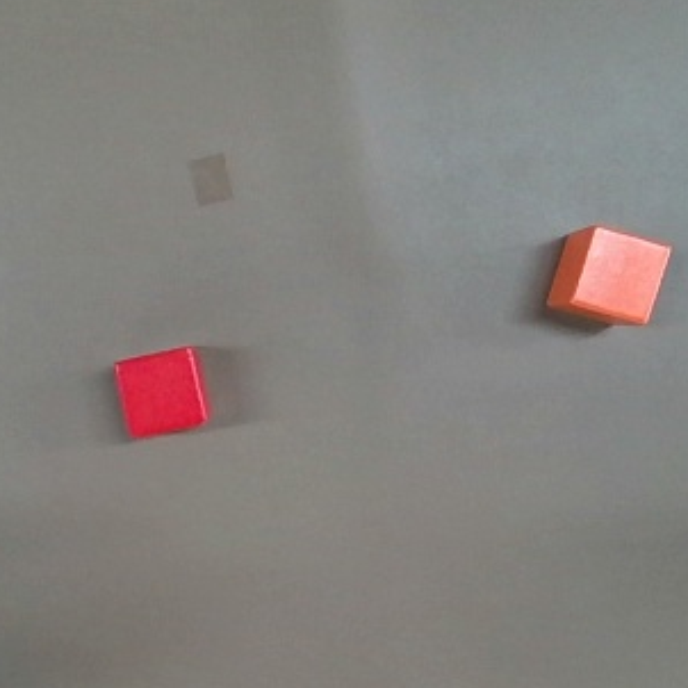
Judging by the image, how wide do you think the red block at (x=160, y=386) is? Tell me briefly.
Around 5.1 cm, I'd say.
